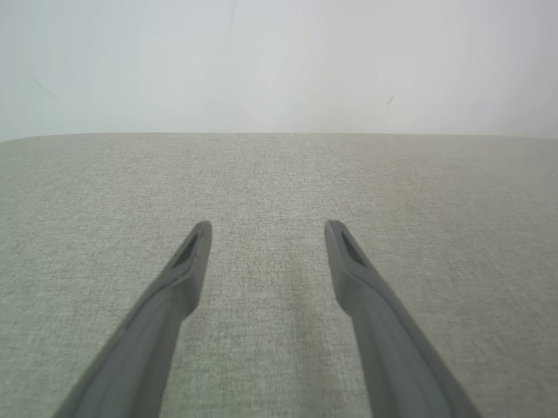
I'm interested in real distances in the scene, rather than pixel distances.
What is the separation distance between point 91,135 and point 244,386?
0.357m

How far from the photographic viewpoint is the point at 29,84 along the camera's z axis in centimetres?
44.0

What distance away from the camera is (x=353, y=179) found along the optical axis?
0.248 metres

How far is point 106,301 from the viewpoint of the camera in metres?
0.141

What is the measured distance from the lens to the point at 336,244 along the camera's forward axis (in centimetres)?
9.6

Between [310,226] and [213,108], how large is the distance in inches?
15.00

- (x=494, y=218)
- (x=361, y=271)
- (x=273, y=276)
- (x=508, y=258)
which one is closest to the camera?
(x=361, y=271)

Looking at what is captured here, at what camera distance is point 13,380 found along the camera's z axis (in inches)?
4.29

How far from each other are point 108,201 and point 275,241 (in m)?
0.136

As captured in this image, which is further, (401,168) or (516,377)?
(401,168)

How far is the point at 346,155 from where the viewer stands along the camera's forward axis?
29.6 cm

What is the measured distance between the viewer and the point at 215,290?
15.0 cm

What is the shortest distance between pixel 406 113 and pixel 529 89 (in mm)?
237

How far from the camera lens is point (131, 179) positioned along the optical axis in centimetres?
24.1

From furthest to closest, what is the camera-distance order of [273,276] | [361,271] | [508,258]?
[508,258]
[273,276]
[361,271]

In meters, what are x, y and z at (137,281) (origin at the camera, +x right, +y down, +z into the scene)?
(-0.079, 0.041, 0.152)

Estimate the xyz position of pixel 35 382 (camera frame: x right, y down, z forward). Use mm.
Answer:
(-105, 75, 109)

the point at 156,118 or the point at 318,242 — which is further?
the point at 156,118

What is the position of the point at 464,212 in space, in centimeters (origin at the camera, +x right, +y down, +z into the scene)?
(14.0, 0.2, 21.7)

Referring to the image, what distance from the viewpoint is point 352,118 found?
0.533 metres

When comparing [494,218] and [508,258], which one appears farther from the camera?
[494,218]

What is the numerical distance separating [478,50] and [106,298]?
63.7 cm

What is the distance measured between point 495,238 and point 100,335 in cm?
24.7
